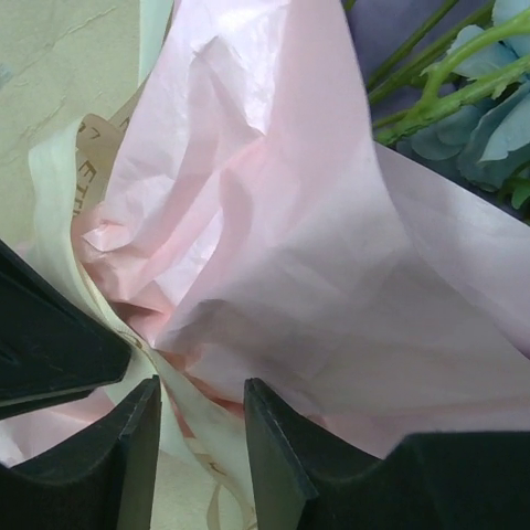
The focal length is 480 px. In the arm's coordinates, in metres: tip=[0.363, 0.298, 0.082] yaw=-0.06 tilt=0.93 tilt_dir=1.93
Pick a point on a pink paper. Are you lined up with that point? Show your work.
Pink paper: pixel (303, 265)
Where the gripper would land if lowered vertically: (218, 384)
Gap right in the picture: about 0.039 m
Gap up in the picture: about 0.034 m
Picture right, in the arm's axes = (cos(yaw), sin(yaw)) = (cos(-0.06), sin(-0.06)) = (0.998, -0.060)
Picture up, in the arm's axes = (-sin(yaw), cos(yaw)) = (0.060, 0.998)
Move = gap right * picture right + gap up * picture up = 0.039 * (0.998, -0.060) + 0.034 * (0.060, 0.998) = (0.041, 0.032) m
Target = tip + move = (0.363, 0.298) + (0.041, 0.032) = (0.404, 0.330) m
Distance to move = sqrt(0.041^2 + 0.032^2) = 0.052 m
Lined up (within 0.02 m)? 0.052 >= 0.02, so no
